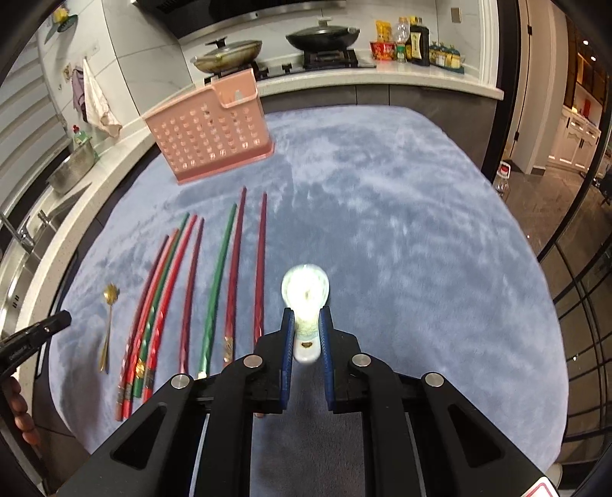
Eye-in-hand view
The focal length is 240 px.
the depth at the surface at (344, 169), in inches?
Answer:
11.2 inches.
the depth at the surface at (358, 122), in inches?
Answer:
15.1 inches.
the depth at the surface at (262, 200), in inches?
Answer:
10.9 inches.
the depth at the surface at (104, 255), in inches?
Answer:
11.3 inches.
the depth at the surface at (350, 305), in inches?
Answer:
7.1 inches.
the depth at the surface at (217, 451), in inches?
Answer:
1.5 inches.
